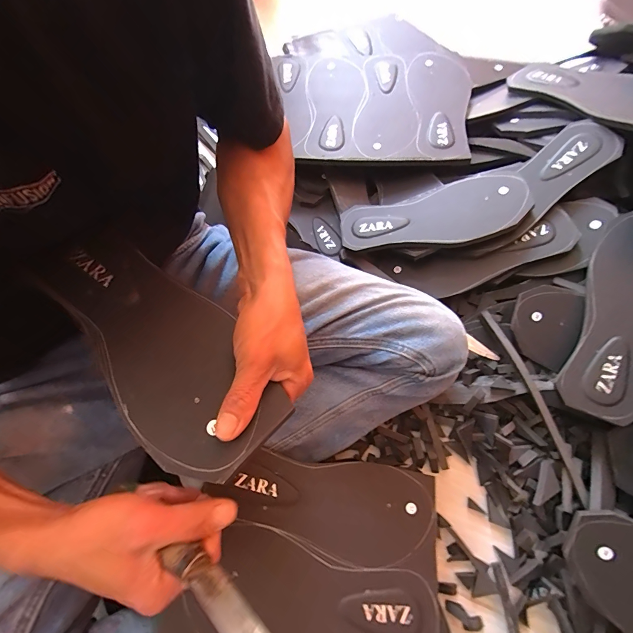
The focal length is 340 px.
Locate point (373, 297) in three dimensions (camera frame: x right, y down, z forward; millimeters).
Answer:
(63, -21, 377)

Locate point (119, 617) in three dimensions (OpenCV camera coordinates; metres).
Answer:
(-0.183, 0.280, 0.317)

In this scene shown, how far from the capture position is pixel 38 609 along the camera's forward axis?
0.923 feet

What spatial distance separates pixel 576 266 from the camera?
433 millimetres

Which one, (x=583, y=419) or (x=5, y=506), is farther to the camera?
(x=583, y=419)

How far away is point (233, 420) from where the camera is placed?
0.23 meters

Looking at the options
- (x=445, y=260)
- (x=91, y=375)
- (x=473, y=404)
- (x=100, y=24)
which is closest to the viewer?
(x=100, y=24)

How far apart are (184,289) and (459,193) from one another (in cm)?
40.2

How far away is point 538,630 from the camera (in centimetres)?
37.8

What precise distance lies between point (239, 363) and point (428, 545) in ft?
0.99

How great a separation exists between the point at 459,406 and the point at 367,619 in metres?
0.25

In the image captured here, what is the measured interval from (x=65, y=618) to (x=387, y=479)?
0.32 meters

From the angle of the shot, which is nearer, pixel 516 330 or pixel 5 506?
pixel 5 506

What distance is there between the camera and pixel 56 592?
0.29 meters

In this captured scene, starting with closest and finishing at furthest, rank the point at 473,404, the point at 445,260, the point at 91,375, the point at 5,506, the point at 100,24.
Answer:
the point at 5,506, the point at 100,24, the point at 91,375, the point at 473,404, the point at 445,260

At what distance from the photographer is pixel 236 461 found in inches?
9.12

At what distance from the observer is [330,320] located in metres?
0.37

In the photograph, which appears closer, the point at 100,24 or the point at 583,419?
the point at 100,24

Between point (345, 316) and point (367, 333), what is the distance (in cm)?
3.1

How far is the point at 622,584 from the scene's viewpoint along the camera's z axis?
327mm

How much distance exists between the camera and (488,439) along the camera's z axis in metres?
0.42

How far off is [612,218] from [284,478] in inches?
19.98

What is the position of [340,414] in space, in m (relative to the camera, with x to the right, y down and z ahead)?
(0.026, 0.108, 0.377)
